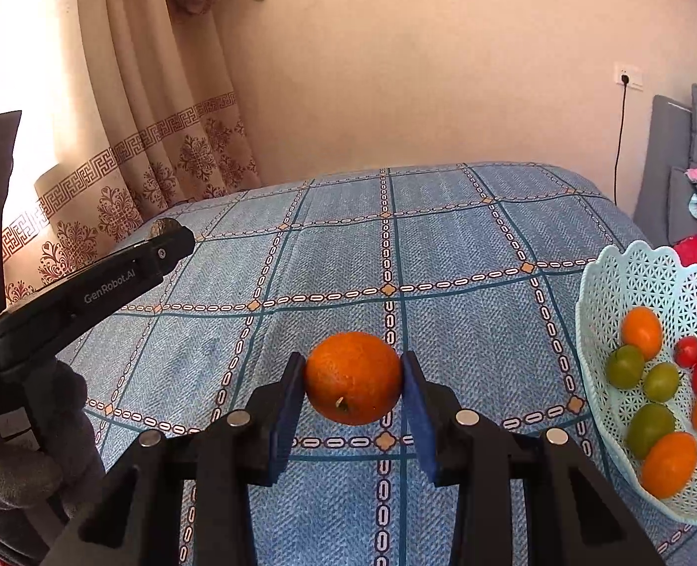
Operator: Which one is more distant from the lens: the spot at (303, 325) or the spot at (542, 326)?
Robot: the spot at (303, 325)
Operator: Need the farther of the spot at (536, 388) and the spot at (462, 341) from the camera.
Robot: the spot at (462, 341)
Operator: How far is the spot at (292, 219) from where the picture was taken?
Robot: 15.2 in
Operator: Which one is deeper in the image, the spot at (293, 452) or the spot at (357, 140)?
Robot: the spot at (357, 140)
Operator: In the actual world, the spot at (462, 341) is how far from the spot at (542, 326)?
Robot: 2.6 in
